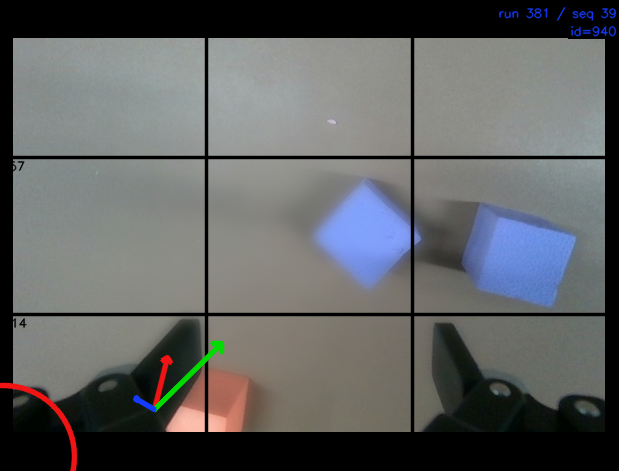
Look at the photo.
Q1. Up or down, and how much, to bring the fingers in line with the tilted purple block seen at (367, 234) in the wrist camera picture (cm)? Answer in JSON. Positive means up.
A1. {"up_cm": 1.9}

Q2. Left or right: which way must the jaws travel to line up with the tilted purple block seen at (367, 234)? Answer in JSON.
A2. {"value": "right"}

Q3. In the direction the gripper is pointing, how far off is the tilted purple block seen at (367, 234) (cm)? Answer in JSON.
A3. {"value_cm": 14.1}

